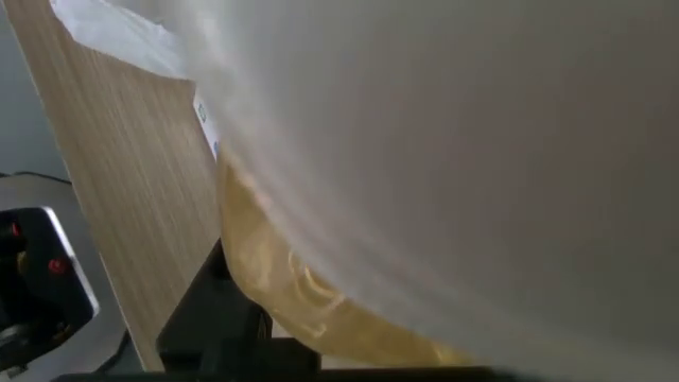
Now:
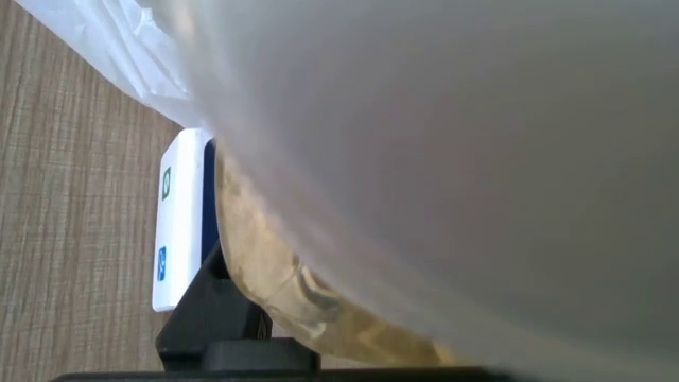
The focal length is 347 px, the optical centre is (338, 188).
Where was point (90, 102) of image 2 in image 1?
[153, 93]
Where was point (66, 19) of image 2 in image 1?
[125, 54]
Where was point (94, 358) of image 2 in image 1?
[213, 205]
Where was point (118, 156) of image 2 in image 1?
[178, 115]
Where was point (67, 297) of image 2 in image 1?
[190, 183]
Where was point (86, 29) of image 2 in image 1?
[137, 55]
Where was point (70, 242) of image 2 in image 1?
[179, 160]
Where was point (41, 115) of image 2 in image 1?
[136, 107]
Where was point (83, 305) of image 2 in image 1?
[198, 185]
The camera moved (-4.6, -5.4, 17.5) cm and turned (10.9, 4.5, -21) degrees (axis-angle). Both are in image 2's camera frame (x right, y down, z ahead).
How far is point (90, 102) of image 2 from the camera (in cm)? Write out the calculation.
Match in image 1: (153, 93)
Lens distortion: small
Corrected for the turn = (153, 93) rotated by (-10.9, -4.5, 21) degrees = (163, 94)
Shift in x = 163 − 90 = 73 px
Pixels from centre = 163 − 338 = -175 px
Depth = (focal length × move right − pixels from centre × move ahead) / shift = (347 × (-4.6) − (-175) × 17.5) / 73 = (-1596.2 − (-3062.5)) / 73 = 1466.3 / 73 = 20.1 cm
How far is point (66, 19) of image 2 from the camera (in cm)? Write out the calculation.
Match in image 1: (125, 54)
Lens distortion: small
Corrected for the turn = (125, 54) rotated by (-10.9, -4.5, 21) degrees = (154, 51)
Shift in x = 154 − 66 = 88 px
Pixels from centre = 154 − 338 = -184 px
Depth = (focal length × move right − pixels from centre × move ahead) / shift = (347 × (-4.6) − (-184) × 17.5) / 88 = (-1596.2 − (-3220)) / 88 = 1623.8 / 88 = 18.5 cm
